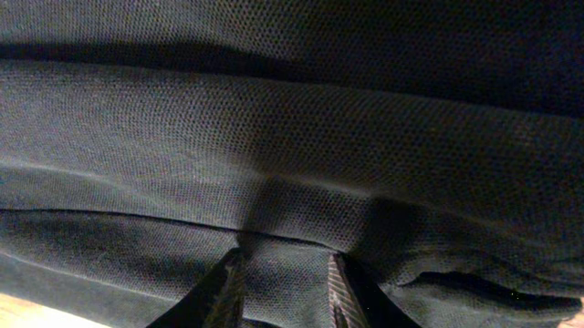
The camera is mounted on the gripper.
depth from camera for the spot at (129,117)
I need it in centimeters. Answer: 6.8 centimeters.
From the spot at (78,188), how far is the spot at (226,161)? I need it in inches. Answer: 2.5 inches.
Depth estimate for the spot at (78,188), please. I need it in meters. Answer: 0.098 meters.
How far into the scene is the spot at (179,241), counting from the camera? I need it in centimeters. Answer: 9.8 centimeters.
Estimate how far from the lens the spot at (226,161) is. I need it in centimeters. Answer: 6.9 centimeters.
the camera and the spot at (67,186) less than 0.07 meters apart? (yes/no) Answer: No.
